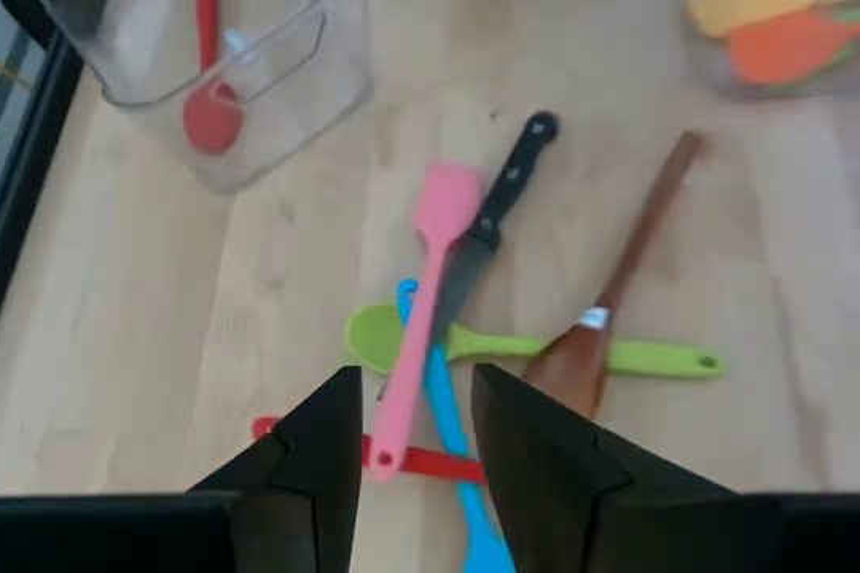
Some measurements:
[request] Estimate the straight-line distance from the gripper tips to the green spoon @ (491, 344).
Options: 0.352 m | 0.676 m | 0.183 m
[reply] 0.183 m
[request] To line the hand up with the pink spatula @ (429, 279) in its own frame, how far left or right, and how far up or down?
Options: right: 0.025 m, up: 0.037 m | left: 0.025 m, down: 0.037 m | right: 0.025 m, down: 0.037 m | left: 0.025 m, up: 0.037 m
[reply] right: 0.025 m, down: 0.037 m
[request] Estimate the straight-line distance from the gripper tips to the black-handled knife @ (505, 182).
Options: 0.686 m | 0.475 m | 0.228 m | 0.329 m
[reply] 0.228 m
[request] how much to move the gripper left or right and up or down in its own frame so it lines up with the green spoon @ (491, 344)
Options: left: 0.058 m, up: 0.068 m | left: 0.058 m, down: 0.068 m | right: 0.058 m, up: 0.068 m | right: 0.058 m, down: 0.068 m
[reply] right: 0.058 m, down: 0.068 m
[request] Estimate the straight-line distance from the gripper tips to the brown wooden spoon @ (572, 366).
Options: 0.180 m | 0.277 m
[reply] 0.180 m
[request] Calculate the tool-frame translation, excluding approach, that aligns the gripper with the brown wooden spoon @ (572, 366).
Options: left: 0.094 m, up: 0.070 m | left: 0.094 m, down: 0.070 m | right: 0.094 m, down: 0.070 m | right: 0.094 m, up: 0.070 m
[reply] right: 0.094 m, down: 0.070 m
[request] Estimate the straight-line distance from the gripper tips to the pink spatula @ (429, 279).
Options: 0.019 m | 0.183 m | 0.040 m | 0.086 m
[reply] 0.183 m
